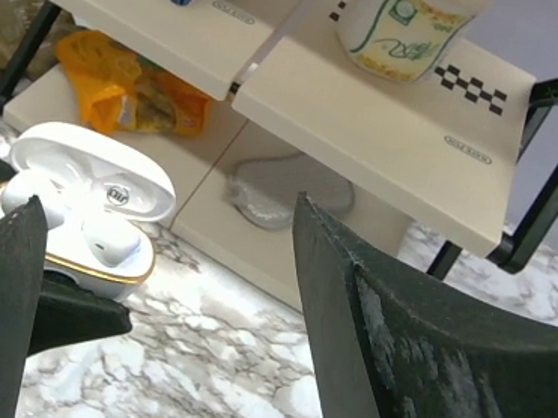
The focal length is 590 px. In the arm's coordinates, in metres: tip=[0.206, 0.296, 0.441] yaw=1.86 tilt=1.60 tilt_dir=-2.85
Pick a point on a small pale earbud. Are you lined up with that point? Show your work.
Small pale earbud: at (26, 182)
Going straight down, the gripper lands at: (144, 284)
Error right in the image ≈ -0.037 m
Error up in the image ≈ 0.022 m
Image right, in the arm's axes = (cos(yaw), sin(yaw)) = (cos(1.86), sin(1.86)) = (-0.285, 0.958)
Image up, in the arm's axes = (-sin(yaw), cos(yaw)) = (-0.958, -0.285)
Move = error right * image right + error up * image up = -0.037 * (-0.285, 0.958) + 0.022 * (-0.958, -0.285) = (-0.011, -0.042) m
Goal = tip + move = (0.206, 0.296) + (-0.011, -0.042) = (0.195, 0.254) m
Distance to move = sqrt((-0.011)^2 + (-0.042)^2) = 0.043 m
Lined up (within 0.02 m)? 0.043 >= 0.02, so no
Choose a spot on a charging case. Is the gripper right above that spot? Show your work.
Charging case: at (95, 170)
Going straight down, the gripper lands at: (144, 284)
Error right in the image ≈ -0.018 m
Error up in the image ≈ 0.030 m
Image right, in the arm's axes = (cos(yaw), sin(yaw)) = (cos(1.86), sin(1.86)) = (-0.285, 0.958)
Image up, in the arm's axes = (-sin(yaw), cos(yaw)) = (-0.958, -0.285)
Move = error right * image right + error up * image up = -0.018 * (-0.285, 0.958) + 0.030 * (-0.958, -0.285) = (-0.024, -0.026) m
Goal = tip + move = (0.206, 0.296) + (-0.024, -0.026) = (0.182, 0.270) m
Distance to move = sqrt((-0.024)^2 + (-0.026)^2) = 0.035 m
Lined up (within 0.02 m)? 0.035 >= 0.02, so no
